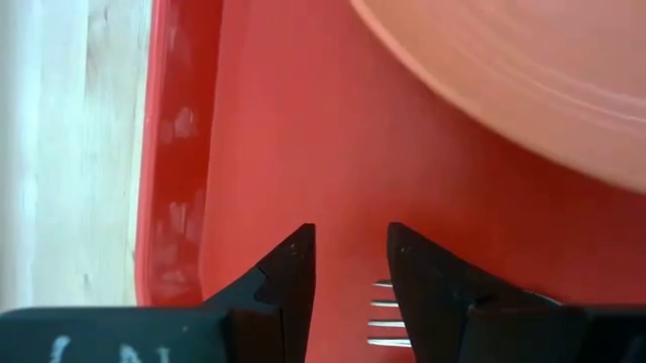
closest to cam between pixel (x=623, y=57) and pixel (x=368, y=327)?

pixel (x=623, y=57)

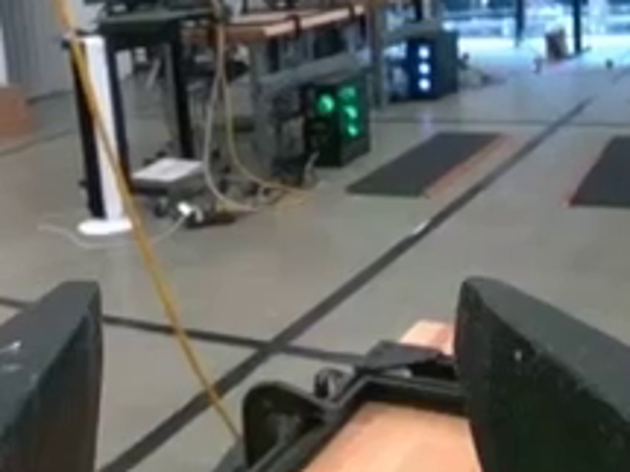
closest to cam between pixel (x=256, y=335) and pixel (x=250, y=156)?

pixel (x=256, y=335)

